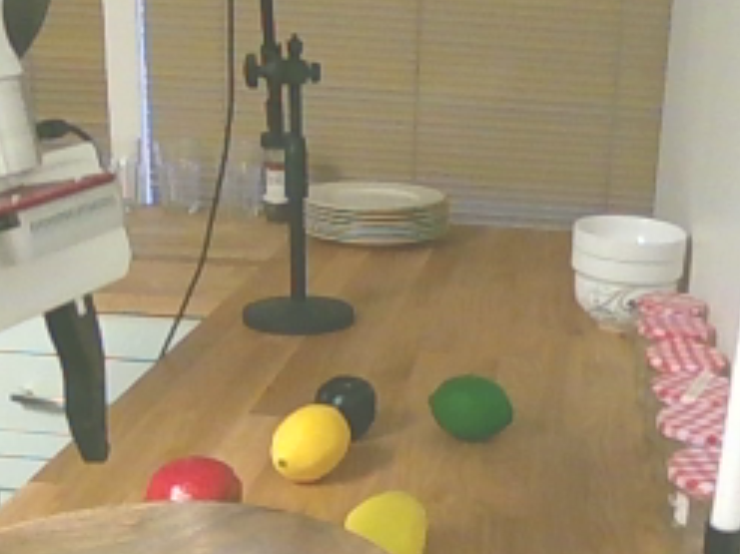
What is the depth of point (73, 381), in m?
0.665
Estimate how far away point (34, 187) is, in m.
0.618
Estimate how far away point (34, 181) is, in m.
0.617
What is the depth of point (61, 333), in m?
0.656
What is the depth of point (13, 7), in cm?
65.4
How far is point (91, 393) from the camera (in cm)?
67.1
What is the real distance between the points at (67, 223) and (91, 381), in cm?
9.3
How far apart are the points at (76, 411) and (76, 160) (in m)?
0.143
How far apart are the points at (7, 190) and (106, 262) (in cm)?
8.5
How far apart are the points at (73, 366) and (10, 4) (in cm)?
20.5
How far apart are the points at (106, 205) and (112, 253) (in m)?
0.027
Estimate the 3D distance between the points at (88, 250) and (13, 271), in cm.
5.6
